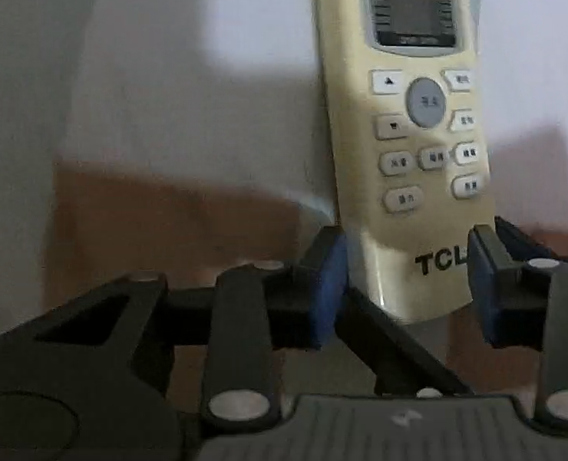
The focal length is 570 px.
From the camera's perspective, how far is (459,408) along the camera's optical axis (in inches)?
2.56

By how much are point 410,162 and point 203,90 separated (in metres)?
0.060

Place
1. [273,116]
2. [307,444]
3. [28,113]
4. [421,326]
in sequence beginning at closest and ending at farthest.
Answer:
[307,444] < [28,113] < [273,116] < [421,326]

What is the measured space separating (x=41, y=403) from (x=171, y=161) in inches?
3.28

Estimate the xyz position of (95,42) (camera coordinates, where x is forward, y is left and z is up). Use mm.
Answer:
(130, 47, 43)

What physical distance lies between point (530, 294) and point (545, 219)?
12.1 centimetres

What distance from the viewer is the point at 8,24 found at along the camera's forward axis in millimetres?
117

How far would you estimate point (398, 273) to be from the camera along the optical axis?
159 millimetres

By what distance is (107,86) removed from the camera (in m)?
0.133

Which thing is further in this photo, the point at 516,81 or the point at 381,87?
the point at 516,81

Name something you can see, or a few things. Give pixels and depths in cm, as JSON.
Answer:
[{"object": "cream air-conditioner remote", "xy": [404, 109], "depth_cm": 15.7}]

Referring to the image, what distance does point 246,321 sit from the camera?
0.286ft

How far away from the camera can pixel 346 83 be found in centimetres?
15.2

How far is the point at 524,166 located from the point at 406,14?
0.259 feet

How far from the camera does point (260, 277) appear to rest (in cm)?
10.3

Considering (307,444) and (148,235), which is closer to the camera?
(307,444)

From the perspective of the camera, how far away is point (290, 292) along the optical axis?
10.3 cm

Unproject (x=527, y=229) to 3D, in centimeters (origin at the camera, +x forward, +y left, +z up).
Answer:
(20.1, -8.9, -0.2)
